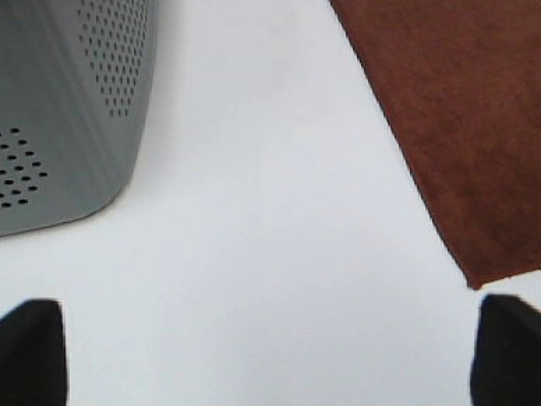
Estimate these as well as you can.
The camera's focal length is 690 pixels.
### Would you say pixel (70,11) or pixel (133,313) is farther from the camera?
pixel (133,313)

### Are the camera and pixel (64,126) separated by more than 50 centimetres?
no

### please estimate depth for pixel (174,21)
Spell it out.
fifty-seven centimetres

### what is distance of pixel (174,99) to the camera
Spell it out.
fifty-two centimetres

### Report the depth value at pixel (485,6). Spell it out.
fifty-four centimetres

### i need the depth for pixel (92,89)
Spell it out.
thirty-five centimetres

